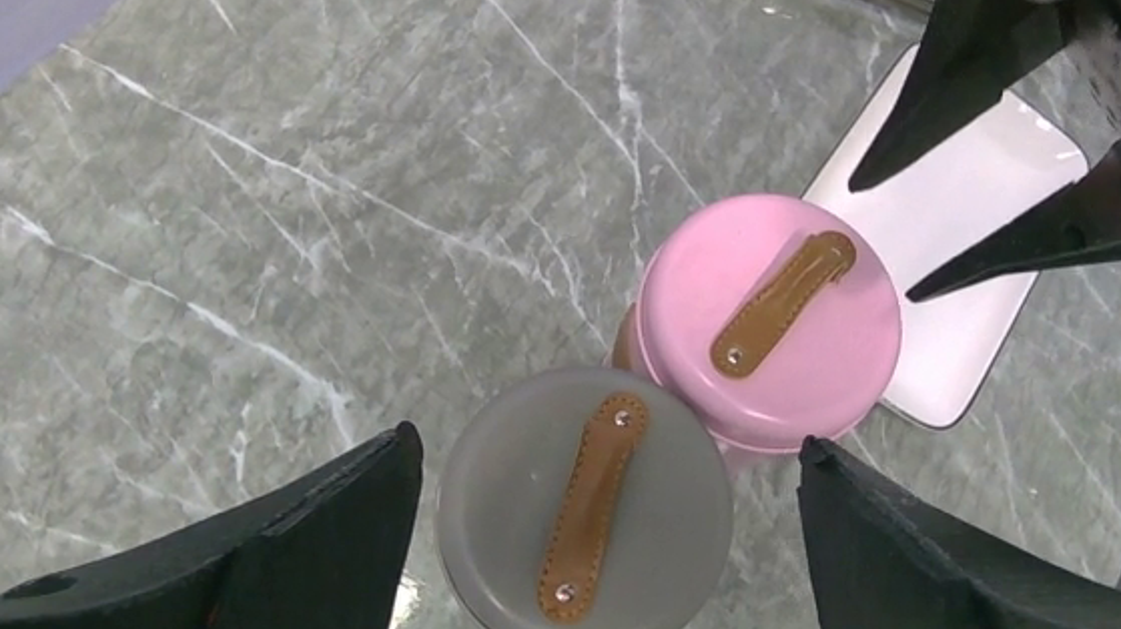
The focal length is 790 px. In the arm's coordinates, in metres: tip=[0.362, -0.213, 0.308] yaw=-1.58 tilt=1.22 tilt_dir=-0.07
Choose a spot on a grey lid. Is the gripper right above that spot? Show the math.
Grey lid: at (502, 491)
Spot straight below the gripper: (558, 526)
Gap right in the picture ≈ -0.019 m
Gap up in the picture ≈ 0.012 m
Picture right, in the arm's axes = (cos(yaw), sin(yaw)) = (cos(-1.58), sin(-1.58)) = (-0.009, -1.000)
Picture up, in the arm's axes = (-sin(yaw), cos(yaw)) = (1.000, -0.009)
Move = gap right × picture right + gap up × picture up = -0.019 × (-0.009, -1.000) + 0.012 × (1.000, -0.009) = (0.012, 0.019) m
Goal = tip + move = (0.362, -0.213) + (0.012, 0.019) = (0.374, -0.194) m
Distance to move = √(0.012² + 0.019²) = 0.022 m
Lined up (within 0.02 m)? 0.022 ≥ 0.02, so no
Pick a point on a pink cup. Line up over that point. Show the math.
Pink cup: at (765, 317)
Spot straight below the gripper: (558, 526)
Gap right in the picture ≈ 0.076 m
Gap up in the picture ≈ 0.083 m
Picture right, in the arm's axes = (cos(yaw), sin(yaw)) = (cos(-1.58), sin(-1.58)) = (-0.009, -1.000)
Picture up, in the arm's axes = (-sin(yaw), cos(yaw)) = (1.000, -0.009)
Move = gap right × picture right + gap up × picture up = 0.076 × (-0.009, -1.000) + 0.083 × (1.000, -0.009) = (0.082, -0.077) m
Goal = tip + move = (0.362, -0.213) + (0.082, -0.077) = (0.444, -0.290) m
Distance to move = √(0.082² + (-0.077)²) = 0.112 m
Lined up before the move (within 0.02 m)? 0.112 ≥ 0.02, so no
